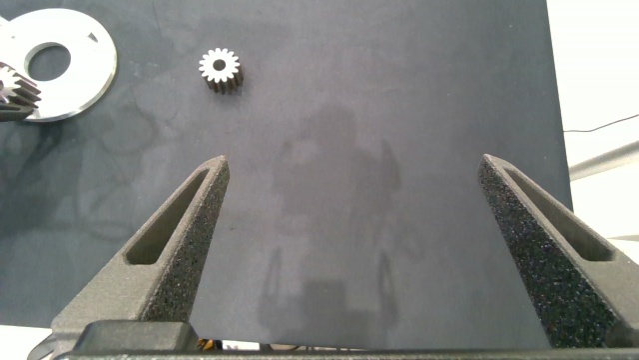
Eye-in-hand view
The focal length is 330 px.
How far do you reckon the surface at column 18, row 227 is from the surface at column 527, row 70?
0.587 m.
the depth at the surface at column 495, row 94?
0.385 m.
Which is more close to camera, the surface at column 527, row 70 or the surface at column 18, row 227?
The surface at column 18, row 227.
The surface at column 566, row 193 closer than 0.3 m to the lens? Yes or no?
No.
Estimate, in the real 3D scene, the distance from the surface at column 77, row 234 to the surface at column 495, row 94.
0.482 m.
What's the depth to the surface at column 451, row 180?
0.355 m.
